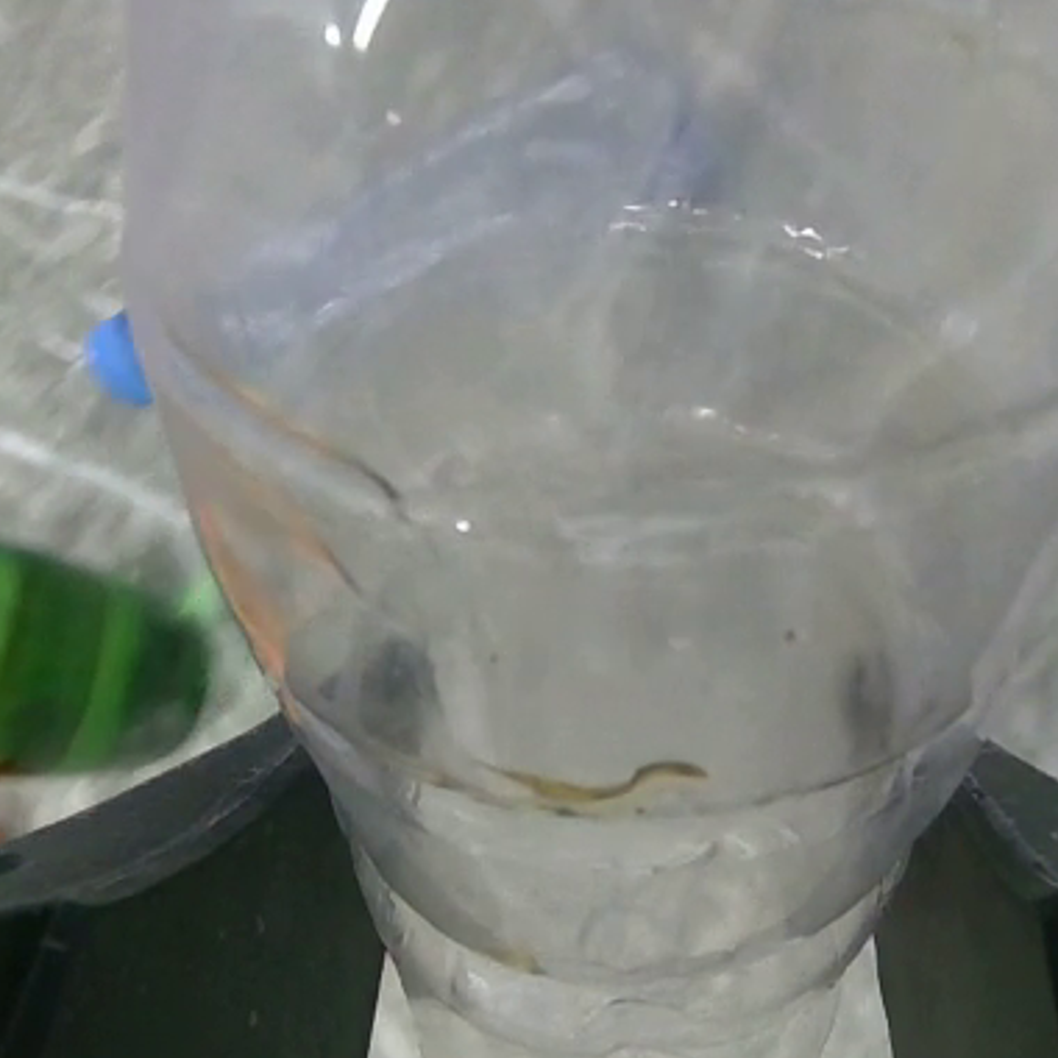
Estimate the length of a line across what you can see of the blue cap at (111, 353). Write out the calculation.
Physical size ≈ 2.8 cm
Edge pixels: (102, 324), (128, 403)
Apparent size = √((128 - 102)² + (403 - 324)²) = 83 px
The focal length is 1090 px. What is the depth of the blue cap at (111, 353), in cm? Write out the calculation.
Distance from the camera = focal length × physical size / apparent size = 1090 × 2.8 / 83 = 36.8 cm
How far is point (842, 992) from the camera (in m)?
0.301
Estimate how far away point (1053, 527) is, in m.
0.326
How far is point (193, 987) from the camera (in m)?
0.080
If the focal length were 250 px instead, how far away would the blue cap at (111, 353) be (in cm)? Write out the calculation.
Distance from the camera = focal length × physical size / apparent size = 250 × 2.8 / 83 = 8.4 cm
